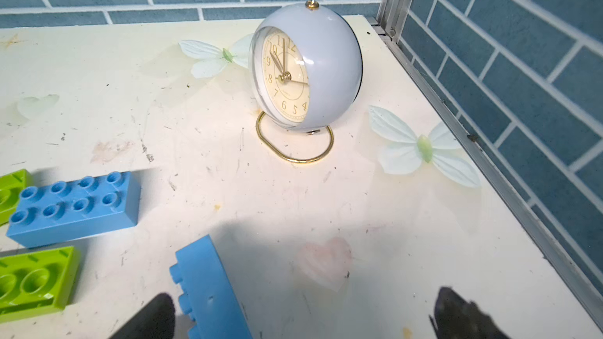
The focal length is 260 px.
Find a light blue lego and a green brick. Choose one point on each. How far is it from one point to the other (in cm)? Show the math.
Light blue lego: at (71, 211), depth ≈ 16.9 cm
Green brick: at (16, 287), depth ≈ 14.7 cm
Gap in the image plane ≈ 3.7 cm
Depth gap = 16.9 - 14.7 = 2.2 cm
Straight-line distance = √(gap in the image plane² + depth gap²) = √(3.7² + 2.2²) = 4.3 cm
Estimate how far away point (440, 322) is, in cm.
9.1
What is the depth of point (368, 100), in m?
0.29
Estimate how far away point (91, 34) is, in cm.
33.4
